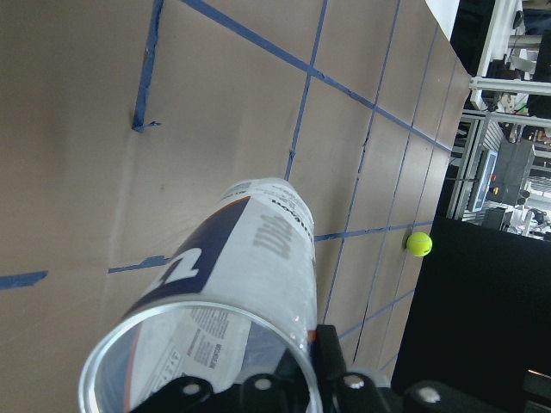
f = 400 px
Work out how far the tennis ball seen at <419, 243> is from the camera's viewpoint.
Answer: The distance from the camera to the tennis ball seen at <419, 243> is 1.097 metres.
I need the width of the tennis ball seen at <419, 243>.
Answer: The true width of the tennis ball seen at <419, 243> is 0.065 metres.
